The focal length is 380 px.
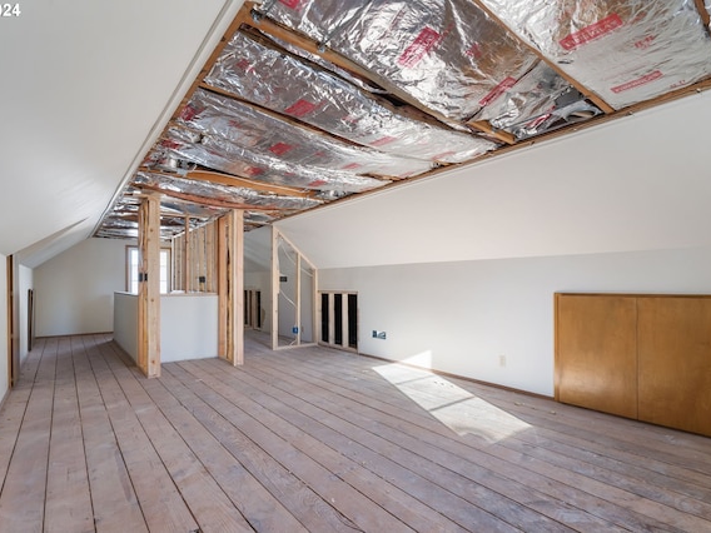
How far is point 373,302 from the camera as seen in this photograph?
18.8 feet

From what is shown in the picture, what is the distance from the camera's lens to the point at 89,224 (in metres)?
5.64

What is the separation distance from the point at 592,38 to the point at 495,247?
2497mm

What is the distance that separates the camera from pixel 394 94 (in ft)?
6.90

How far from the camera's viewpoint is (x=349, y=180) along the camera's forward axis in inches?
148

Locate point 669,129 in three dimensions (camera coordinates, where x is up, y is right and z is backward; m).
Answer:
(0.82, 1.88, -2.20)

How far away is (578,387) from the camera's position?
3481 millimetres

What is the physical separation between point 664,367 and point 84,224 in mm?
6816

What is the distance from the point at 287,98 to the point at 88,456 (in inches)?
106

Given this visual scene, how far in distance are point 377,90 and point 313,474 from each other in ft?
7.62

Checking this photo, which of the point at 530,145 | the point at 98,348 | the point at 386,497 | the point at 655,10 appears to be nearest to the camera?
the point at 655,10

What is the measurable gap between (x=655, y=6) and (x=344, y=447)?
9.52ft

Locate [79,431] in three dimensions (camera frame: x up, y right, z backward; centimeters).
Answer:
(-130, -217, -302)

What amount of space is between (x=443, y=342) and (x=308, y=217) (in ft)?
8.52

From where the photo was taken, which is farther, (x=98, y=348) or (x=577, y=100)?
(x=98, y=348)

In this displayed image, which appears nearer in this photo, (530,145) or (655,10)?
(655,10)

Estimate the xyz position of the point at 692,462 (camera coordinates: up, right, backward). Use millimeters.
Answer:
(-1295, 2232, -2433)

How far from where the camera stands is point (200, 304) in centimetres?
566

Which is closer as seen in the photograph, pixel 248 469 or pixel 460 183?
pixel 248 469

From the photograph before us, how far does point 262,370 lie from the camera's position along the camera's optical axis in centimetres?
489

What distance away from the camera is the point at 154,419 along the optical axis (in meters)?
3.23

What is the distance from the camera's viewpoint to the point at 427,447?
2670 mm

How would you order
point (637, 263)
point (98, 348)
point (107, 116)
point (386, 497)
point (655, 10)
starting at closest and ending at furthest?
point (655, 10)
point (107, 116)
point (386, 497)
point (637, 263)
point (98, 348)
